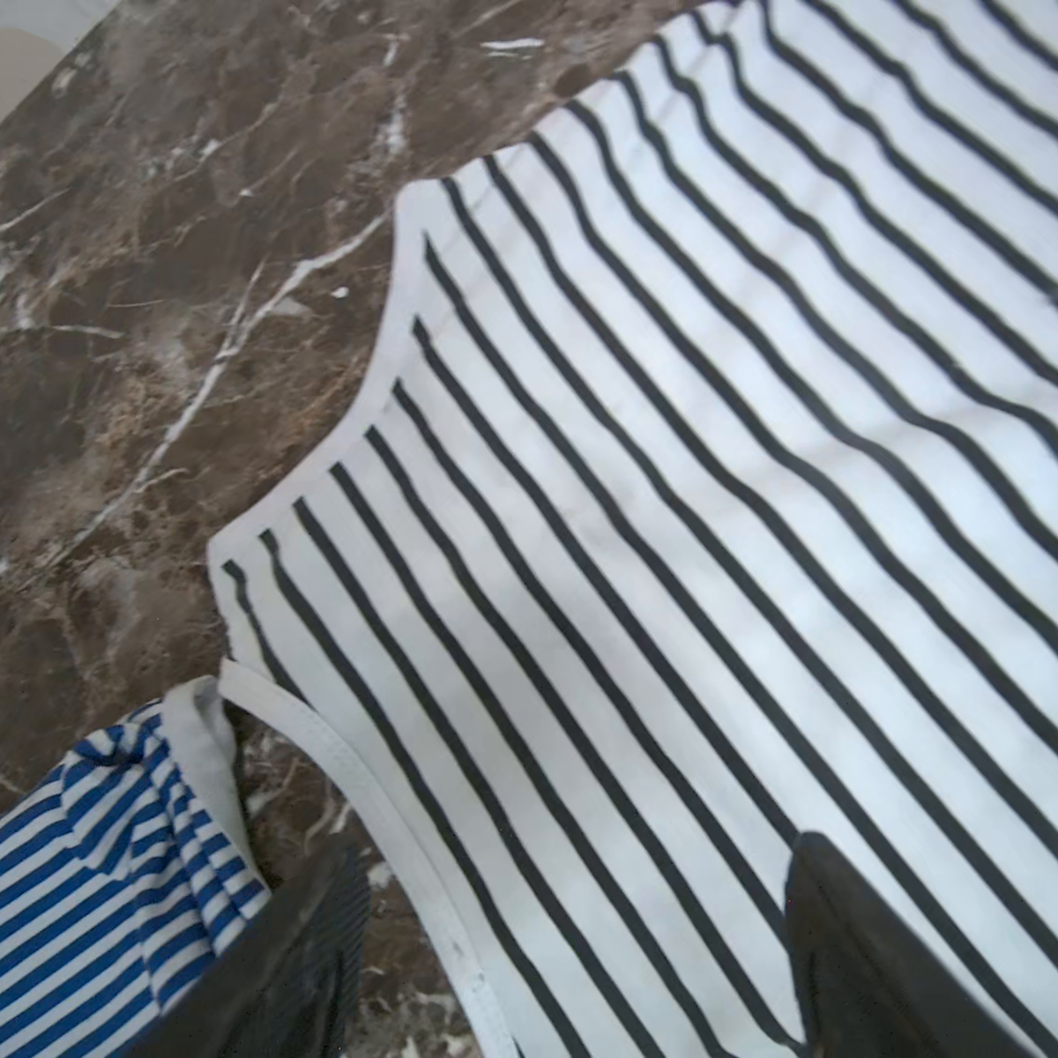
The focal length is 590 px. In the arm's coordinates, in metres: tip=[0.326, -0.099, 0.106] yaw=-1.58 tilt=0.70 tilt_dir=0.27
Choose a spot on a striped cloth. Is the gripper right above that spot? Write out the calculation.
Striped cloth: at (861, 490)
Going straight down, the gripper lands at: (646, 761)
Offset right in the picture ≈ 0.070 m
Offset up in the picture ≈ 0.078 m
Picture right, in the arm's axes = (cos(yaw), sin(yaw)) = (cos(-1.58), sin(-1.58)) = (-0.009, -1.000)
Picture up, in the arm's axes = (-sin(yaw), cos(yaw)) = (1.000, -0.009)
Move = offset right × picture right + offset up × picture up = 0.070 × (-0.009, -1.000) + 0.078 × (1.000, -0.009) = (0.077, -0.071) m
Target = tip + move = (0.326, -0.099) + (0.077, -0.071) = (0.403, -0.170) m
Distance to move = √(0.077² + (-0.071)²) = 0.105 m
Lined up (within 0.02 m)? 0.105 ≥ 0.02, so no
